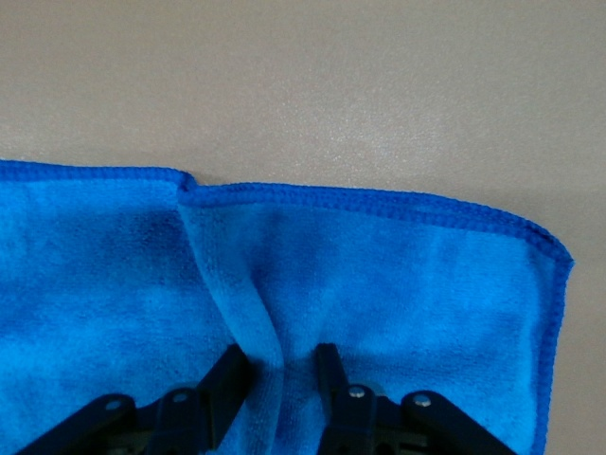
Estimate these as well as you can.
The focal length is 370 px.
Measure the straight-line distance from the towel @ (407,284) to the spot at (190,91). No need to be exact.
11cm

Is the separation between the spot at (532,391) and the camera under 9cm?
no

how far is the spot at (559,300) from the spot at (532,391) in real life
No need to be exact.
4cm

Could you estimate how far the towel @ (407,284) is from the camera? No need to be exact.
14cm

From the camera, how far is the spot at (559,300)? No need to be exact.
14cm

